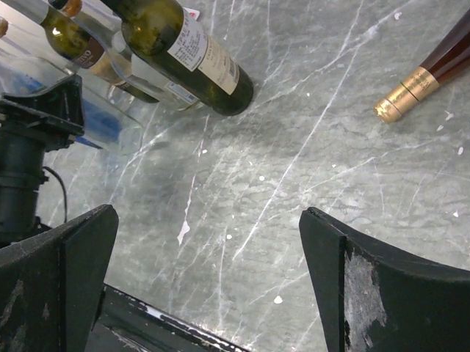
> On which side should I place a label so it sits over the gold foil cap at pixel (421, 84), right or left?
right
> If a sheet slid horizontally across the camera's lens and covered the gold foil cap at pixel (421, 84) before the dark wine bottle at pixel (167, 39), which side did it come in from, right or left?
right
